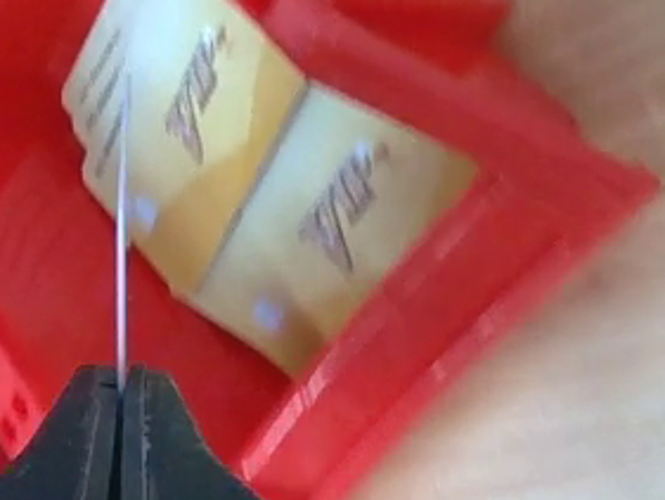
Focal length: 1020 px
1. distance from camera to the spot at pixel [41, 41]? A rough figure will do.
31 cm
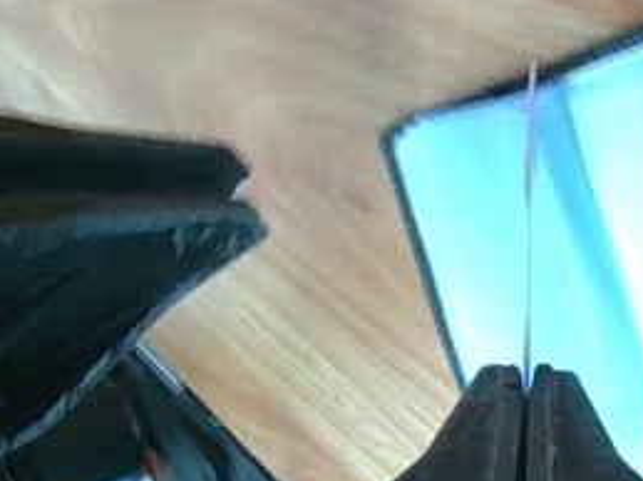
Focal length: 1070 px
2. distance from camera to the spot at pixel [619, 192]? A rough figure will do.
22 cm
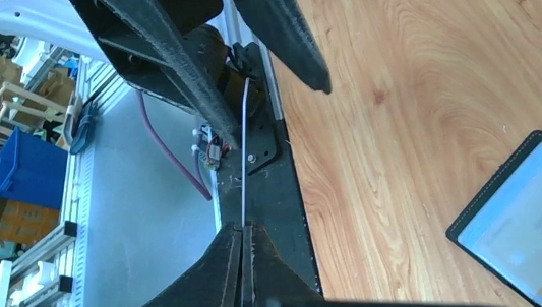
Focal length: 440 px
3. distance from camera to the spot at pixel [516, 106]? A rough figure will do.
36 cm
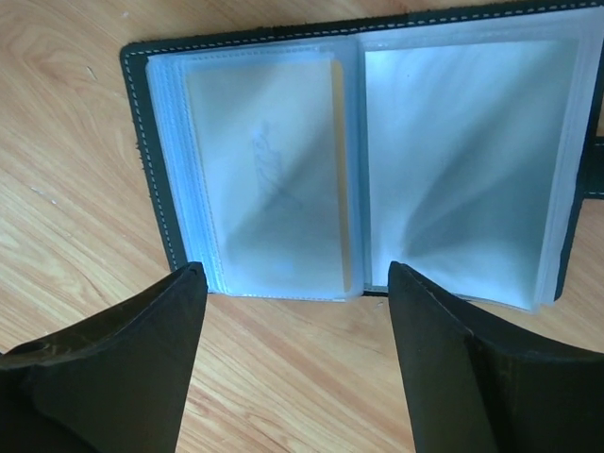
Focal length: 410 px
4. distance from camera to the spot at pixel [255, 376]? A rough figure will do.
20 cm
